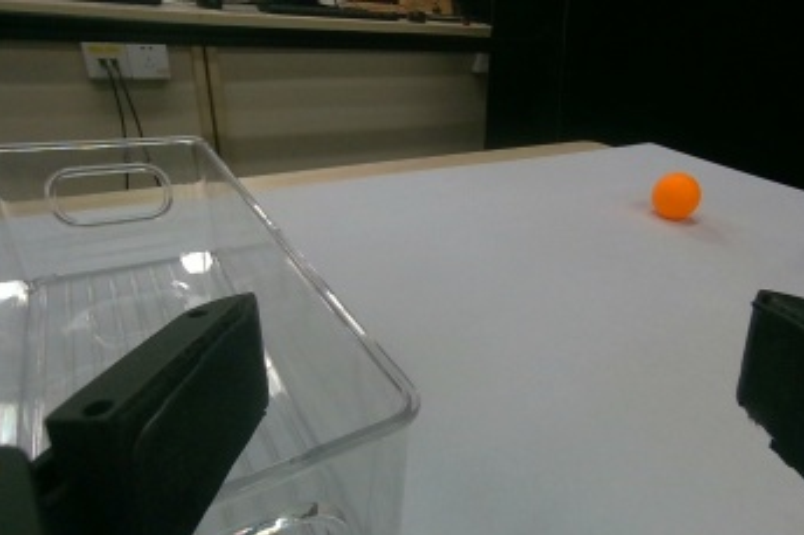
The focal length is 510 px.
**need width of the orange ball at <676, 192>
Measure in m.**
0.037 meters

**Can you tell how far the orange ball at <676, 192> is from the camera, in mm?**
430 millimeters

